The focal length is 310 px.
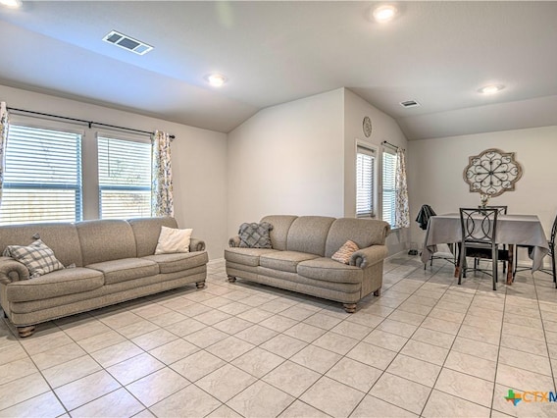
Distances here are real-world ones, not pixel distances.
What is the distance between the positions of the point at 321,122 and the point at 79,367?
159 inches

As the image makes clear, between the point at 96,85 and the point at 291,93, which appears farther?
the point at 291,93

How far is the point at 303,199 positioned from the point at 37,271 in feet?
11.3

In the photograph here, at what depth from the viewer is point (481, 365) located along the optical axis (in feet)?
7.37

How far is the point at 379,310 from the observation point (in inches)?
131

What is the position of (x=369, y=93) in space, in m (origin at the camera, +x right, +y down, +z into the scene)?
(1.37, -1.74, 4.70)

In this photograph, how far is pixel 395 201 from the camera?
613cm

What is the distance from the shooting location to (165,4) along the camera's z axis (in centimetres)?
256

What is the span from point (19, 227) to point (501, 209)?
7.04m

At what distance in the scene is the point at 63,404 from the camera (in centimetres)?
182

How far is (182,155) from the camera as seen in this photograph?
5261 mm

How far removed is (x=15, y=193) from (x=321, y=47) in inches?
150

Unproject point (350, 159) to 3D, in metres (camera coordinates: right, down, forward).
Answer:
(1.07, -0.74, 4.63)

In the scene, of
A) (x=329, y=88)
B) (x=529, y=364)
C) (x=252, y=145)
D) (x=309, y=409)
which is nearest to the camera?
(x=309, y=409)

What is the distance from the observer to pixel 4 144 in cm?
333

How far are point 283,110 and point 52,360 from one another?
4.33 m

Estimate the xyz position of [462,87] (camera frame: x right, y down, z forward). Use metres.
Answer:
(2.62, -1.73, 4.45)

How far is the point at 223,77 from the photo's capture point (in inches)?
160

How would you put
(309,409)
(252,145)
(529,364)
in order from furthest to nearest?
(252,145)
(529,364)
(309,409)

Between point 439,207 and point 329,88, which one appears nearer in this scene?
point 329,88

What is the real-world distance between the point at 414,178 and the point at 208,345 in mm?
5993

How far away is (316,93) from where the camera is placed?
15.2 feet
